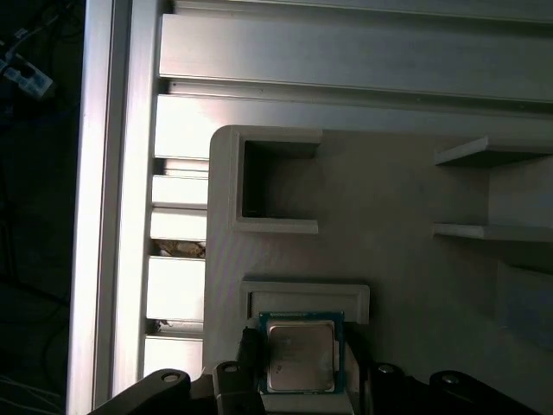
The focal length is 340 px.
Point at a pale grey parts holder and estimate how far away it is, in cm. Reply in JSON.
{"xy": [521, 175], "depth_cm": 14.2}
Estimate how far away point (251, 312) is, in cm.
15.2
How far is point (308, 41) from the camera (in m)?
0.17
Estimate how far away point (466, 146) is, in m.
0.14
